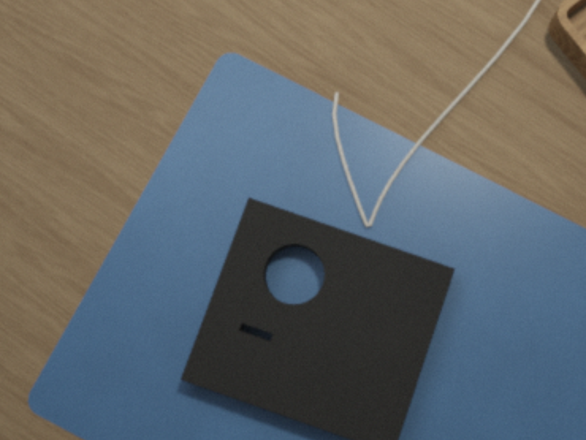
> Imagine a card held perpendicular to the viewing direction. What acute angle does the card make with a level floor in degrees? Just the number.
10
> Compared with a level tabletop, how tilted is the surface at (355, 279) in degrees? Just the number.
0
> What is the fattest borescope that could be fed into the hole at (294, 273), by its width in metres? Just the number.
0.04
